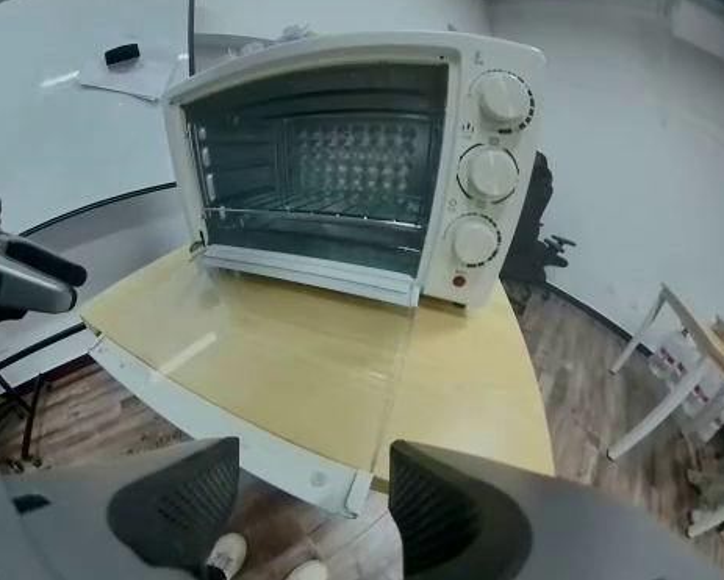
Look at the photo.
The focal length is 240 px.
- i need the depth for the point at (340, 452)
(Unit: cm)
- 13 centimeters
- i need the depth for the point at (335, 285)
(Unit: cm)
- 26 centimeters
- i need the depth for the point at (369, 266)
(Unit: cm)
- 29 centimeters
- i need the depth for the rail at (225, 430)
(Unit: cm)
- 13 centimeters
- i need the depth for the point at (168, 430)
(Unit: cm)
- 64 centimeters
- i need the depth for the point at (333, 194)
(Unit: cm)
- 48 centimeters
